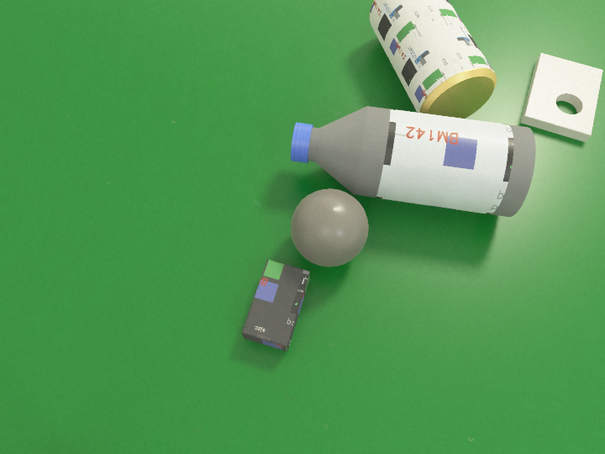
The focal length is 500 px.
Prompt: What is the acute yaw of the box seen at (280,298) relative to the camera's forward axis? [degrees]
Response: 17°

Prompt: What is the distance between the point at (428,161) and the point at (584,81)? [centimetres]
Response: 20.8cm

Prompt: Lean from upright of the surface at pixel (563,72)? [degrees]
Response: 90°

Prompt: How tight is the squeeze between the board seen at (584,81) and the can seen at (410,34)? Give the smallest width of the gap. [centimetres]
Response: 3.8cm

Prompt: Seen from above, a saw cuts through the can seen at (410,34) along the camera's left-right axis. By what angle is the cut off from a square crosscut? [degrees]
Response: 18°

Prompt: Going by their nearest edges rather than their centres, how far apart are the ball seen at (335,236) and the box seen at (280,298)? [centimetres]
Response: 0.6cm

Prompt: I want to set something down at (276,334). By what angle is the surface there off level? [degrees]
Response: 0°

